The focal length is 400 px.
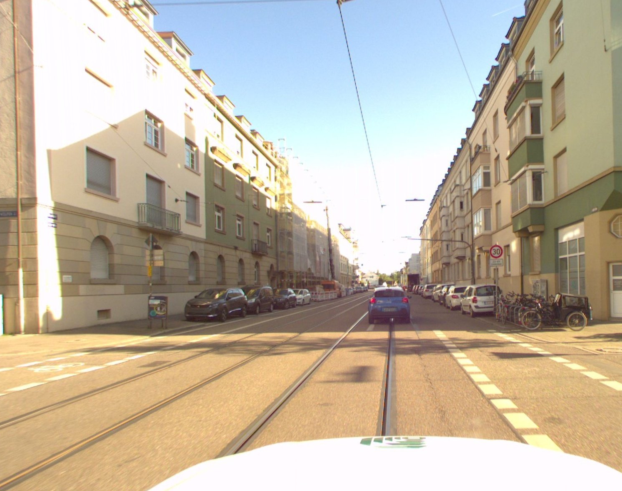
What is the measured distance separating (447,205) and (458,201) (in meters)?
11.8

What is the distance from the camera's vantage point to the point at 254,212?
1511 inches

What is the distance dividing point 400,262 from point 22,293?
209 ft

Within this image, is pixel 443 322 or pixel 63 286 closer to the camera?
pixel 443 322

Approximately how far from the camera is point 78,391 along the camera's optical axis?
6807 millimetres

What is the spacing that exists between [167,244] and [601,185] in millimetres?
21160

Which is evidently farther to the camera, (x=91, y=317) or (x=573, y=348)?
(x=91, y=317)

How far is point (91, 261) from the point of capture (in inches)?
752

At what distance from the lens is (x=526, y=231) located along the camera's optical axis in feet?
67.9

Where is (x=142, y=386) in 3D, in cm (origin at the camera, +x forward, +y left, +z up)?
(680, 257, -222)

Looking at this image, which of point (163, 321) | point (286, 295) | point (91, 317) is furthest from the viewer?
point (286, 295)

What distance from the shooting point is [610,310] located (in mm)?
12630

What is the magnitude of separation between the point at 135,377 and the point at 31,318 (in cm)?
1050

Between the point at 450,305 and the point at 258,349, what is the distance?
17.4 meters

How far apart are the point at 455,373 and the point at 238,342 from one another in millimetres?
7002

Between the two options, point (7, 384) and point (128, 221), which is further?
point (128, 221)

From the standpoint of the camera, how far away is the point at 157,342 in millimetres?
13082

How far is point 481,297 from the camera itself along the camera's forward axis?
1766cm

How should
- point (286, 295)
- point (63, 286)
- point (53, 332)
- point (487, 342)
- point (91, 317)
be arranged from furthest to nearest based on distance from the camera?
point (286, 295), point (91, 317), point (63, 286), point (53, 332), point (487, 342)

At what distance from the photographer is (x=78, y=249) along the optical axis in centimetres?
1793

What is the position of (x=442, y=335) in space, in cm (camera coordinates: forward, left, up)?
(1122, -389, -259)

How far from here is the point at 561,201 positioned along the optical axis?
16512 millimetres

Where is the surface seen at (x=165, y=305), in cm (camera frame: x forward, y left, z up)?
(1698, 545, -239)
